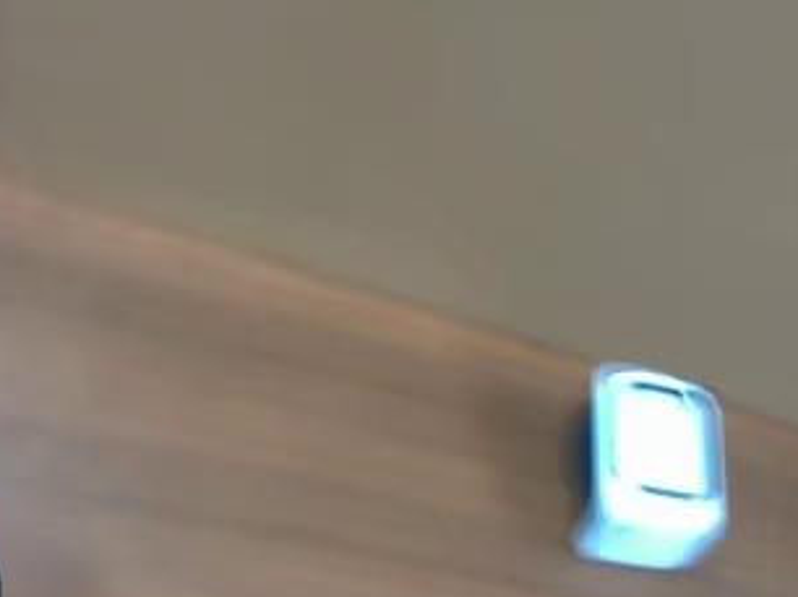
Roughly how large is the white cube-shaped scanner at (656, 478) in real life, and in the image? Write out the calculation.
Real span ≈ 14.1 cm
Edge pixels: (646, 567), (669, 375)
Span in pixels = √((669 - 646)² + (567 - 375)²) = 193 px
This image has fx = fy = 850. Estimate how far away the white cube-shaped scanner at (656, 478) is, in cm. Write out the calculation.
Depth = focal length · real span / span in pixels = 850 · 14.1 / 193 = 62.1 cm
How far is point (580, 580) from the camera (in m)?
0.60
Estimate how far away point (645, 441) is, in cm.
61.2
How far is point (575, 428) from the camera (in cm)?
70.4
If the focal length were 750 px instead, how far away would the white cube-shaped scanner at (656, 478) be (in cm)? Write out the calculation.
Depth = focal length · real span / span in pixels = 750 · 14.1 / 193 = 54.8 cm
